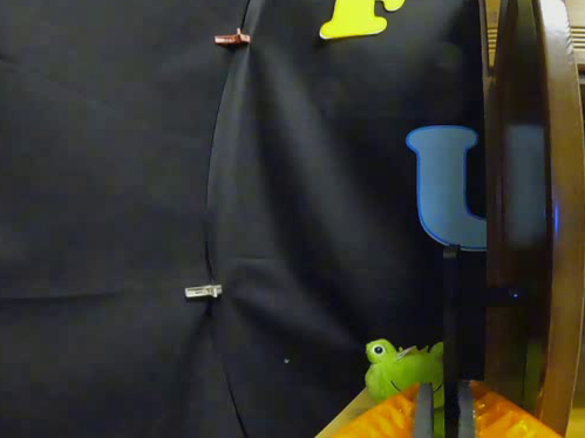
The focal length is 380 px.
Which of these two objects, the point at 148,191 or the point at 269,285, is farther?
the point at 269,285

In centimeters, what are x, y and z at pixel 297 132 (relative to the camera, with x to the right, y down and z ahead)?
(0.3, -23.8, 91.5)

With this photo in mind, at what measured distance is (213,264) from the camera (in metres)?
0.928

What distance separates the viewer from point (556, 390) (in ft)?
0.272

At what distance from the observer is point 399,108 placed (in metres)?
0.817

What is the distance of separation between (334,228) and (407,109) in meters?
0.365

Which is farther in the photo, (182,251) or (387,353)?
(182,251)

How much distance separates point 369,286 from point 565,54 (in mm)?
837

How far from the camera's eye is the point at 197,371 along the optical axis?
0.842m

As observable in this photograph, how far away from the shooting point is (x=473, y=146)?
71.9 cm

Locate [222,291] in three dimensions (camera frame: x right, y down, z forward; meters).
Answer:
(-0.188, 0.201, 0.934)

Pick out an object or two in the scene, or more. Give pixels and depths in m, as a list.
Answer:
- green soft toy [396,368]: 0.488 m

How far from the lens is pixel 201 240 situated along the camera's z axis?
0.899 metres

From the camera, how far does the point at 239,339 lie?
0.953 meters

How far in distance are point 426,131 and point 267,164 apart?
1.320ft

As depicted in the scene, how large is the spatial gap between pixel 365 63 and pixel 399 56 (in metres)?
0.087

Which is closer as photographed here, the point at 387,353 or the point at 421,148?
the point at 387,353

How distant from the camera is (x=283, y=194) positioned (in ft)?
3.078
